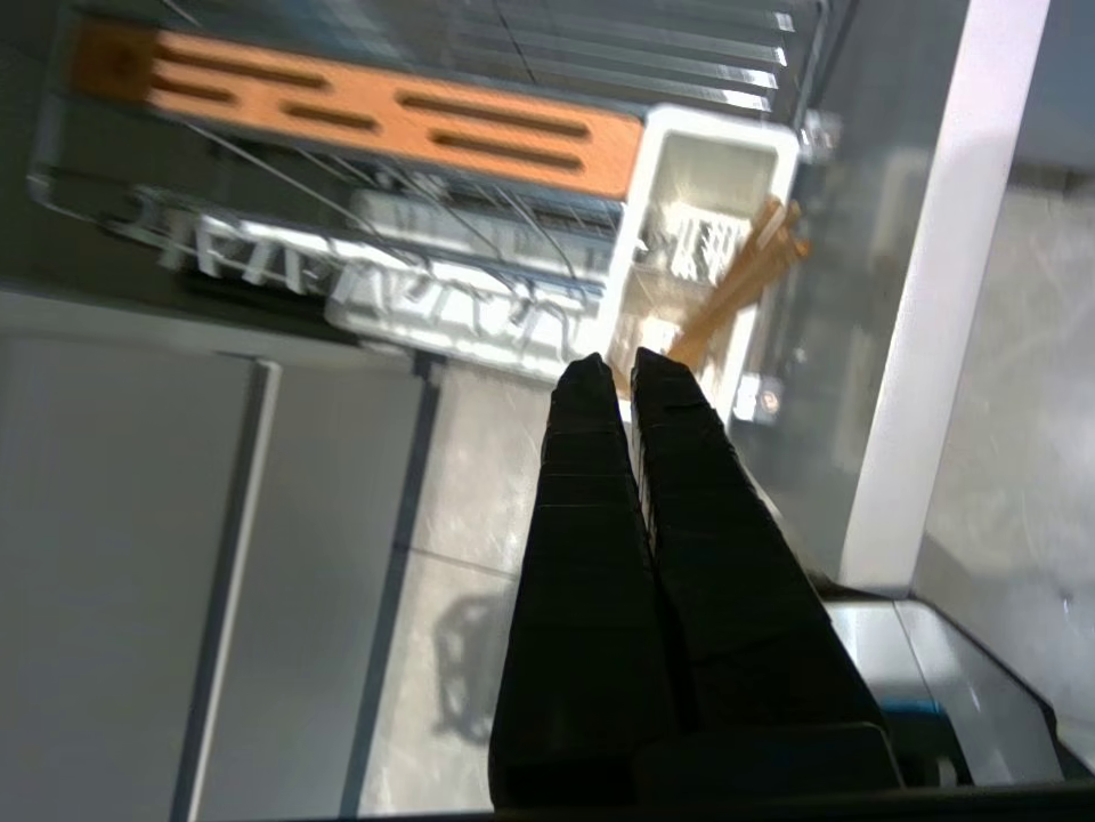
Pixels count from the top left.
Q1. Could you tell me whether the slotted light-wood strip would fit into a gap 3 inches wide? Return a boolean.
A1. True

